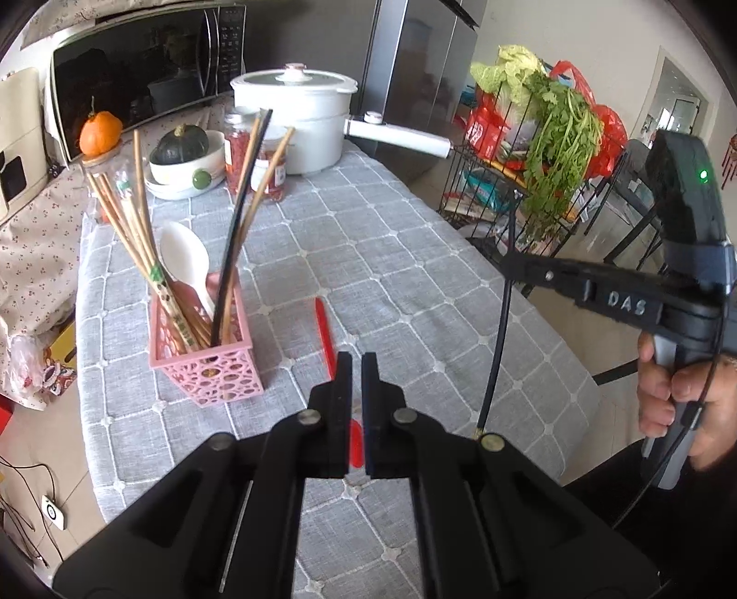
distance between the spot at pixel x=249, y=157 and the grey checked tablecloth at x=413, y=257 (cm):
28.8
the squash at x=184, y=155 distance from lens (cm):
37.0
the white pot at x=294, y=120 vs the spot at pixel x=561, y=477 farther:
white pot at x=294, y=120
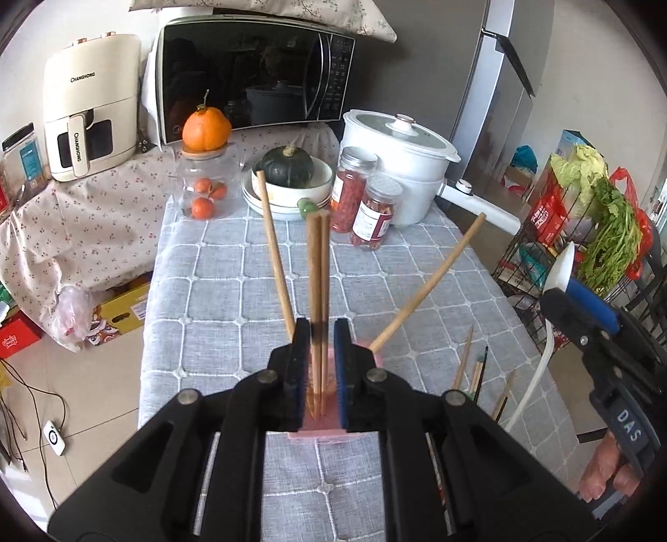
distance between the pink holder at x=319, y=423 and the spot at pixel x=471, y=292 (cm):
37.6
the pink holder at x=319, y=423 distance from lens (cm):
15.1
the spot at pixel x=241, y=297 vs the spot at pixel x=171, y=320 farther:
spot at pixel x=241, y=297
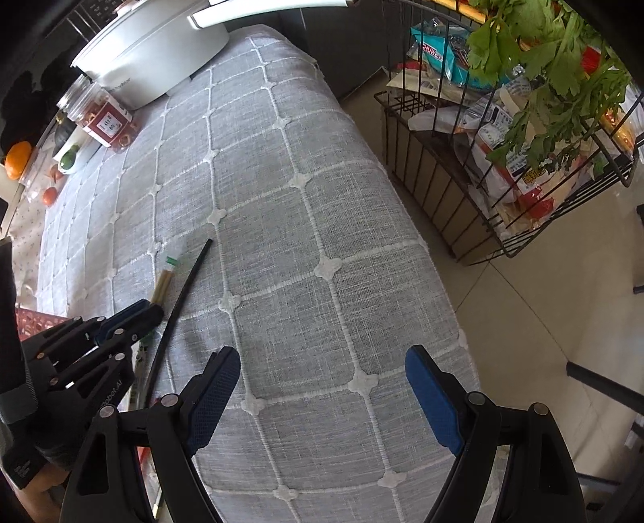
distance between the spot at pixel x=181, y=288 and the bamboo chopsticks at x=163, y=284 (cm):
2.0
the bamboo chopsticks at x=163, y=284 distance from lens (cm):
17.3
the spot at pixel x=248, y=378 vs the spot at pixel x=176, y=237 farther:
spot at pixel x=176, y=237
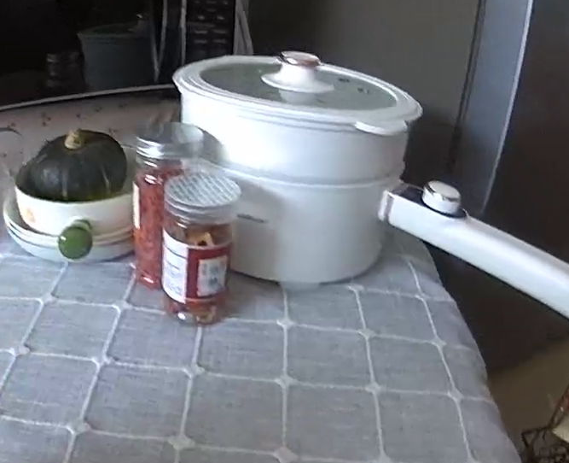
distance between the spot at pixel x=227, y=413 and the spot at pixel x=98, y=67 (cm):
47.6
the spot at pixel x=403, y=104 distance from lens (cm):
48.9
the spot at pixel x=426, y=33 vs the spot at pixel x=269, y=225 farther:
spot at pixel x=426, y=33
